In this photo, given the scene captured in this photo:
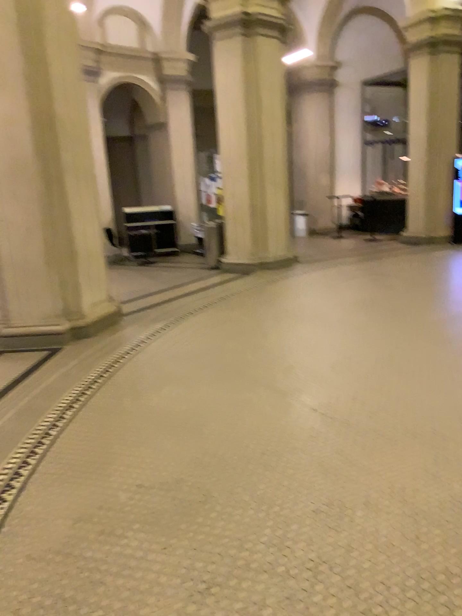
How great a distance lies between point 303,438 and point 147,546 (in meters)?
1.19

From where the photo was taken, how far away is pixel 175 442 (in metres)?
3.11

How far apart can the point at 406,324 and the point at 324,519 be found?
2.95m

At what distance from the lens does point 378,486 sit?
8.34 feet

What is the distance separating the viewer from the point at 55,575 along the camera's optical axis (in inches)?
82.6

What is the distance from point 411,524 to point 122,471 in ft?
4.95

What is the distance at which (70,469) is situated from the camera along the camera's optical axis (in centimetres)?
288

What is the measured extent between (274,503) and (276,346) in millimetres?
2205

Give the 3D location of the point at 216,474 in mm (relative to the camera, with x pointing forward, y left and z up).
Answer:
(2748, 72, -930)

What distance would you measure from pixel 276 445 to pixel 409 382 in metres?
1.32

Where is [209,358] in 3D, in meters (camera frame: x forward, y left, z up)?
(4.48, 0.18, -0.50)

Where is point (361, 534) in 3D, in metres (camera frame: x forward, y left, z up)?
(2.21, -0.57, -1.01)

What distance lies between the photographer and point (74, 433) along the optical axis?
130 inches

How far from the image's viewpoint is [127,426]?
11.0 feet

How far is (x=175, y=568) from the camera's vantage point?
2.10 metres

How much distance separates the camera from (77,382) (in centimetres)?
416

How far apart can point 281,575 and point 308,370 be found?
216 centimetres

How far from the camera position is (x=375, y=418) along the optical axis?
3.25 metres
